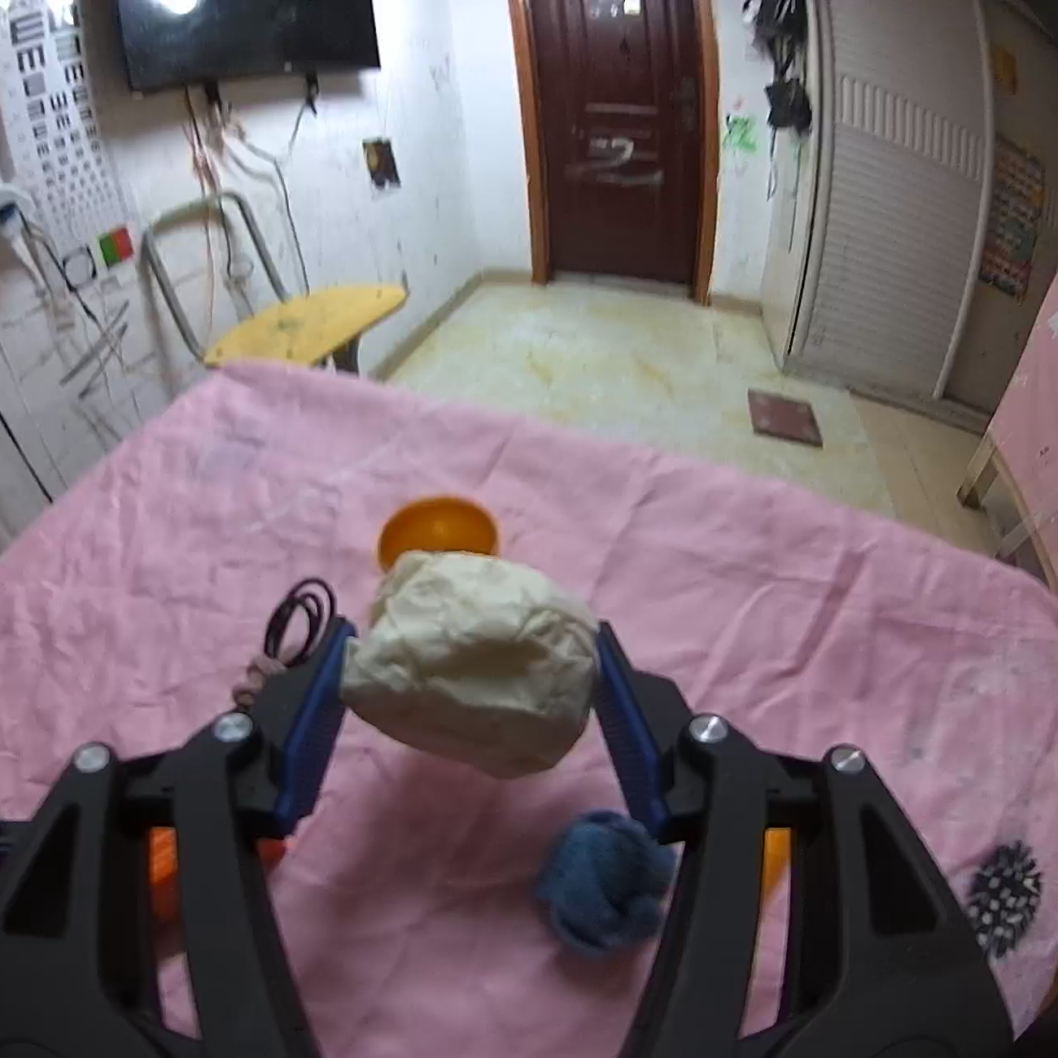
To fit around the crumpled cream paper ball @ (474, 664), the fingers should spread 5 cm.
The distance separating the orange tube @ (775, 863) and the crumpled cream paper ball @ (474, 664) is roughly 10 cm.
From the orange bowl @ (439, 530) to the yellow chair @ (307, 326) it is 85 cm.
